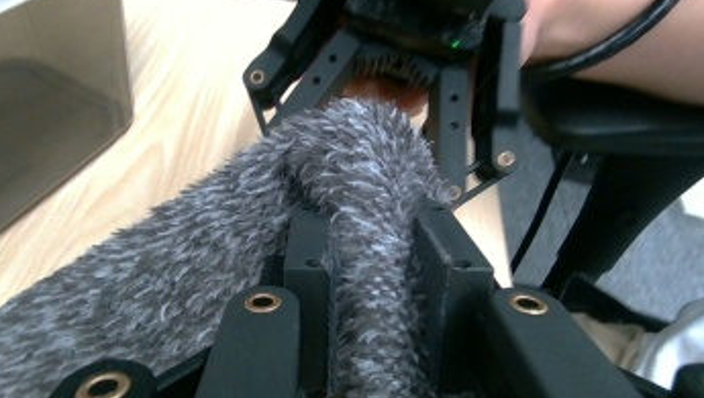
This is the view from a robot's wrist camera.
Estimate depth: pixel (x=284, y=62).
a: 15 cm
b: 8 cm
a
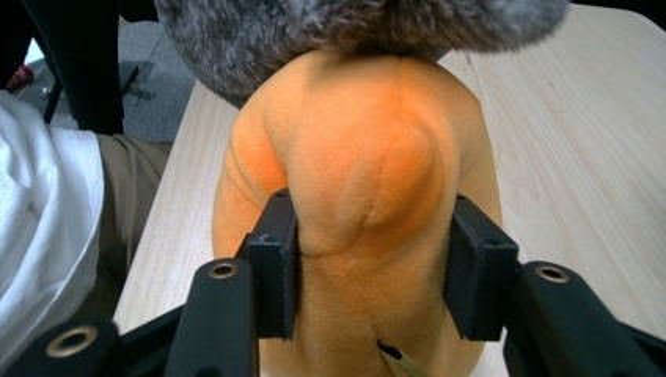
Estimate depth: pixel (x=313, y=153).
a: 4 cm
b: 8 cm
b
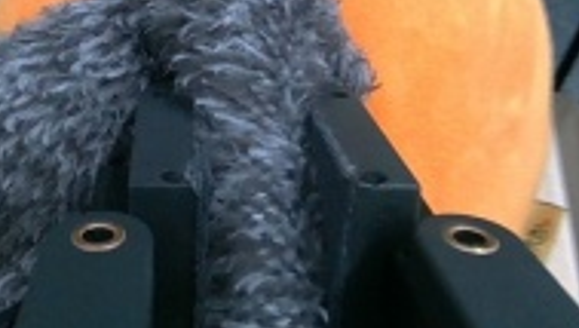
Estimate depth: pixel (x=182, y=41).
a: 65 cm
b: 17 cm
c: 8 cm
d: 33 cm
c
